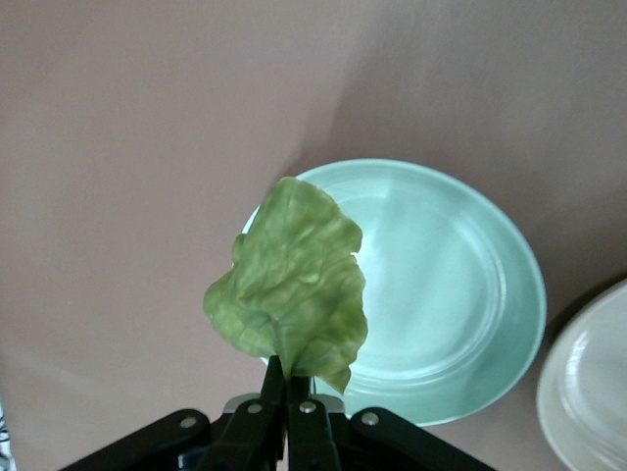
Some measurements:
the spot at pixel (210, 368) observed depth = 35.3 centimetres
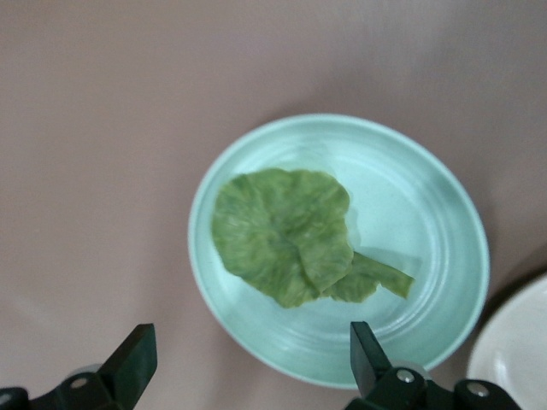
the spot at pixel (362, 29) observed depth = 19.0 centimetres
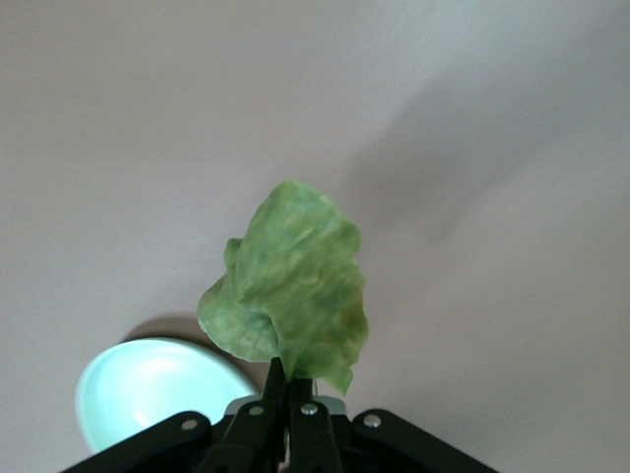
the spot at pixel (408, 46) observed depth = 25.4 centimetres
